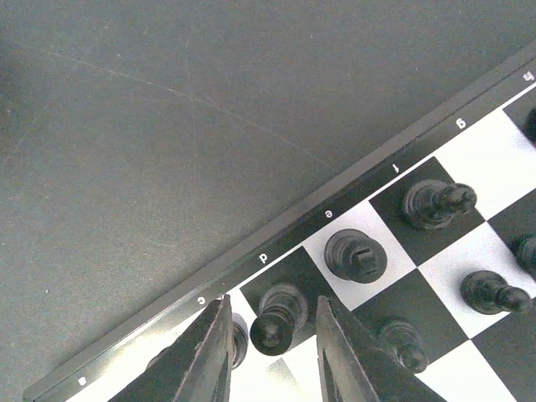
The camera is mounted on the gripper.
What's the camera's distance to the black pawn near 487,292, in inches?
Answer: It's 4.3 in away.
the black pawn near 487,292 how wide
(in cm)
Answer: Probably around 1.3 cm.
